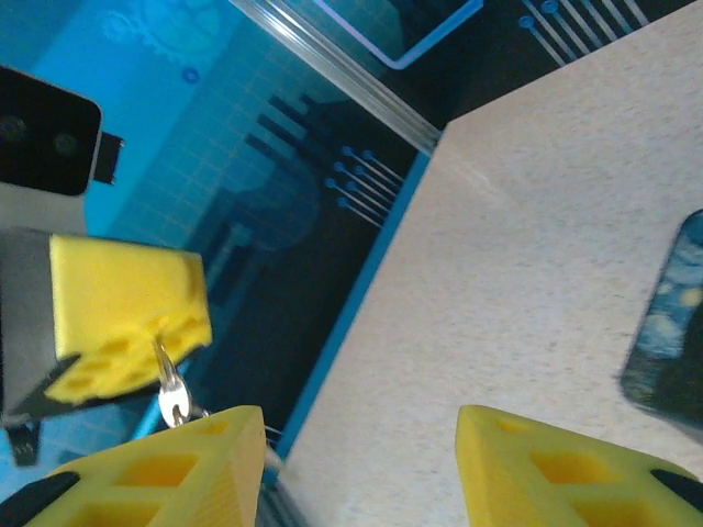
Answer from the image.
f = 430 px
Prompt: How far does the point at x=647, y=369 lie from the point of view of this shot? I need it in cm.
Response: 23.9 centimeters

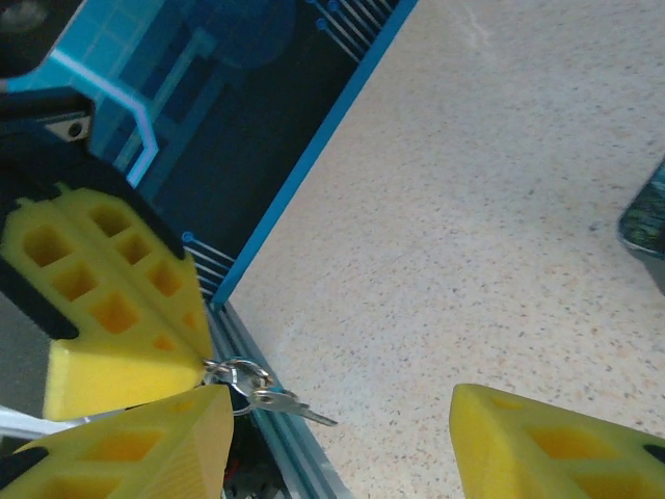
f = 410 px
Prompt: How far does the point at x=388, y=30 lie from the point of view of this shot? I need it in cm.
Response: 71.5 centimeters

